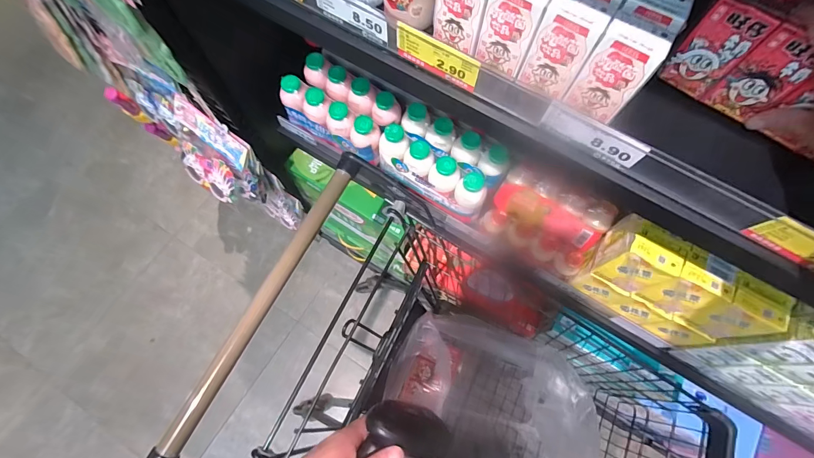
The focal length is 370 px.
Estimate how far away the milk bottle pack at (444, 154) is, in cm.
64.6
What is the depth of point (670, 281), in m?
0.49
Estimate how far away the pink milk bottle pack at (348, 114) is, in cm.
67.8
